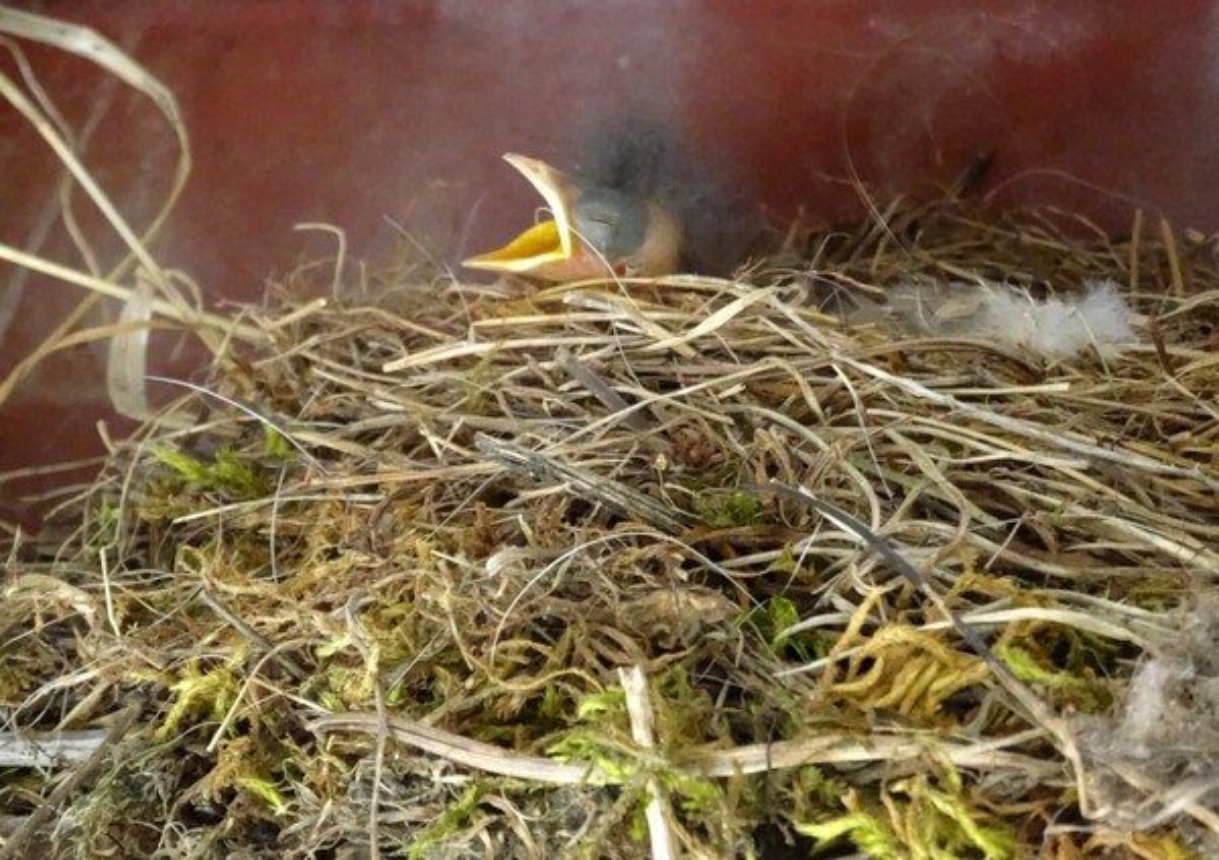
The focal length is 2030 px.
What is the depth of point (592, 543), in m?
0.198
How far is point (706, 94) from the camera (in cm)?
26.2
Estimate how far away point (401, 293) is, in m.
0.249
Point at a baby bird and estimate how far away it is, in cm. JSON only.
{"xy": [626, 214], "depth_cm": 24.0}
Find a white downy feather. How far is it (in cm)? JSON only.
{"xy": [1018, 316], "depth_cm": 22.3}
